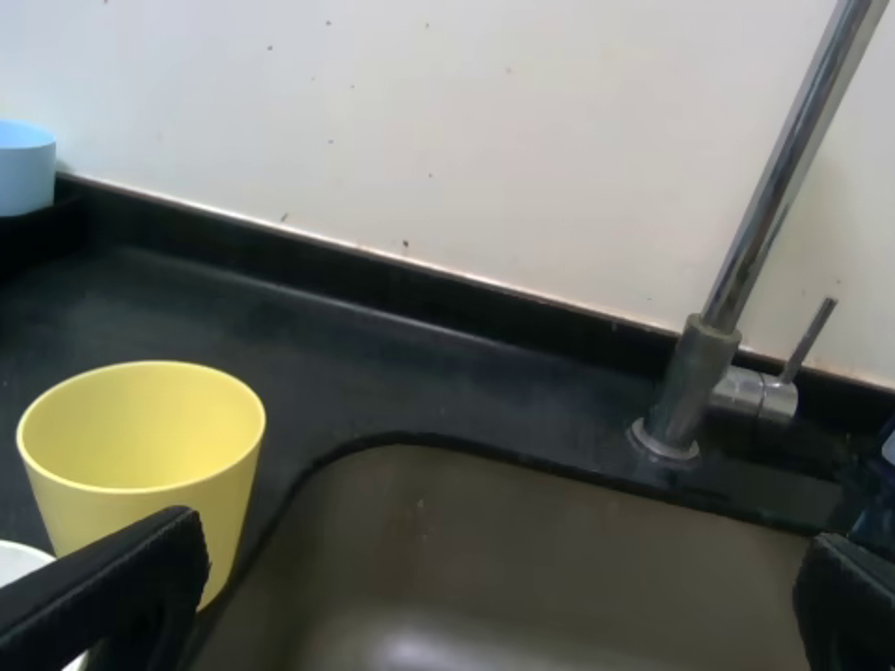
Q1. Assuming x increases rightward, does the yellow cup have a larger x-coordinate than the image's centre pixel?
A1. no

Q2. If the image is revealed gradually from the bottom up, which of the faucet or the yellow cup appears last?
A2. the faucet

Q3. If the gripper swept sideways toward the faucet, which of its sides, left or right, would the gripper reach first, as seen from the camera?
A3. left

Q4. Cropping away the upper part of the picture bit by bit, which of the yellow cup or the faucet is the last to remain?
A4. the yellow cup

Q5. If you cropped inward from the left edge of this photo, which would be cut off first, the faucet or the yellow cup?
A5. the yellow cup

